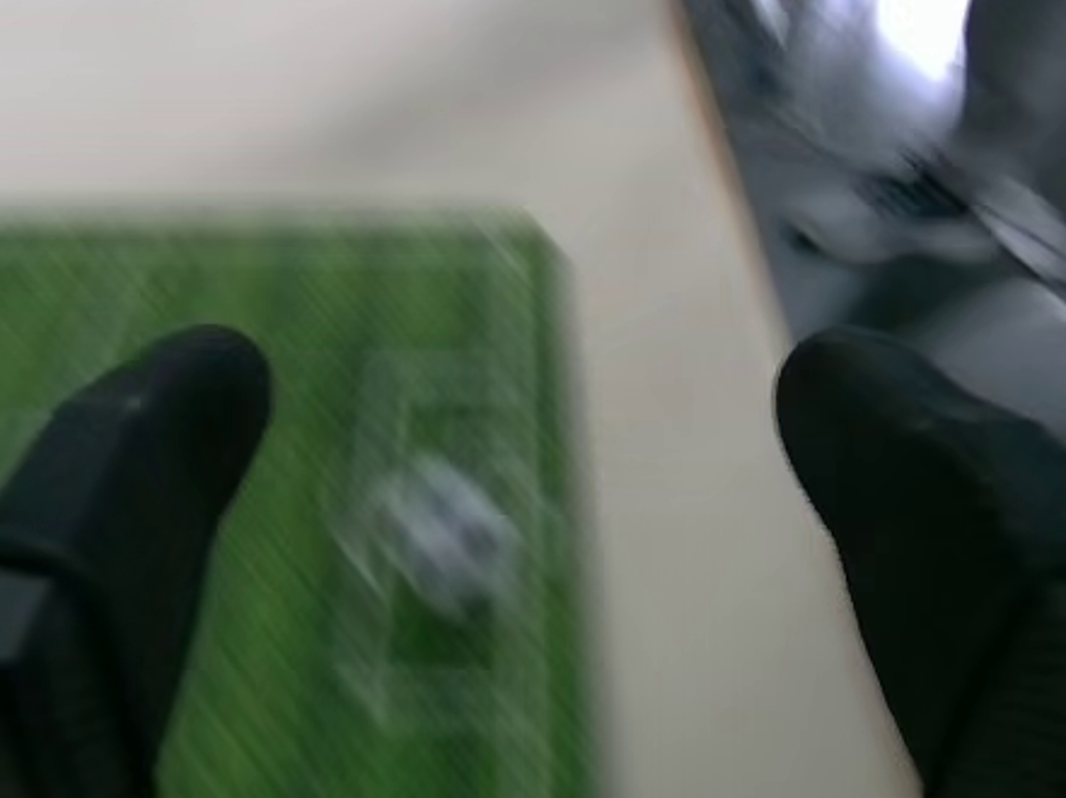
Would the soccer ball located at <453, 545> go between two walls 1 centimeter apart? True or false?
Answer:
False.
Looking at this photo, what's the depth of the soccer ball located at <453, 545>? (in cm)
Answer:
19.0
